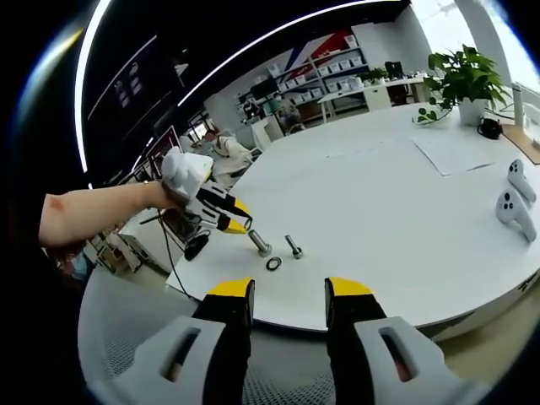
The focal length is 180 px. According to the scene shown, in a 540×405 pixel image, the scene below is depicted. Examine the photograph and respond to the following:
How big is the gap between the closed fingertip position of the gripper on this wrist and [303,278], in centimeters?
19.6

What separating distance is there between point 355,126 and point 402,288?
86.0 centimetres

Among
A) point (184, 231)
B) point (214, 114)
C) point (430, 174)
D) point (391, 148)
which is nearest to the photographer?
point (430, 174)

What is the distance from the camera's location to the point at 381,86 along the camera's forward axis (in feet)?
6.645

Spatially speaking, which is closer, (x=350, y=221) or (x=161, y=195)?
(x=161, y=195)

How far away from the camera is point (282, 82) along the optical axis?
4468mm

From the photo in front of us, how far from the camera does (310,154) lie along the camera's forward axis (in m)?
0.760

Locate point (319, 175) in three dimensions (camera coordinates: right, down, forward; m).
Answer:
(0.119, -0.083, 0.576)

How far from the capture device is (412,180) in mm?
356

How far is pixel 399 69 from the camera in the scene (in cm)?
211.7

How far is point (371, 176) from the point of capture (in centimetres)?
44.6

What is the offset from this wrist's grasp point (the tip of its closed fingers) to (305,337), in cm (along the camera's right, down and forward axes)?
(2.2, 15.4, 8.5)

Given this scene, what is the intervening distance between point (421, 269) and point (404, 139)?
51.1 centimetres

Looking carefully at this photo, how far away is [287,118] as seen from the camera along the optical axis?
4130mm

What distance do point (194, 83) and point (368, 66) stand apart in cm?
459.8

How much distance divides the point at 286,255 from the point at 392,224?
22.9 cm

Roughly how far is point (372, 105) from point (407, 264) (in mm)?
2852

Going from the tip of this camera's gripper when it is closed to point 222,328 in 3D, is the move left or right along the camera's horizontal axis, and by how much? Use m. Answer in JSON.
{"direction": "left", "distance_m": 0.035}

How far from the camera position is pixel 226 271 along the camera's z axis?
15.98 inches

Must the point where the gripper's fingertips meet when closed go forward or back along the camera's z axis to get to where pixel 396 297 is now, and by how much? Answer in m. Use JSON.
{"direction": "forward", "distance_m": 0.065}

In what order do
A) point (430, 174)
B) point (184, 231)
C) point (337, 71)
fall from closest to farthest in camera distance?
point (430, 174)
point (184, 231)
point (337, 71)

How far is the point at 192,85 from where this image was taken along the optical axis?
352.5 cm

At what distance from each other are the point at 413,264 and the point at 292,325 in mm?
216

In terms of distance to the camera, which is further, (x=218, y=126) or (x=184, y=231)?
(x=218, y=126)

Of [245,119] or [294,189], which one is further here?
[245,119]

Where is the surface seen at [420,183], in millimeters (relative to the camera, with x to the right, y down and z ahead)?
(328, -42, 332)

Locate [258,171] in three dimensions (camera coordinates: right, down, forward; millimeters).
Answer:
(-125, -150, 893)
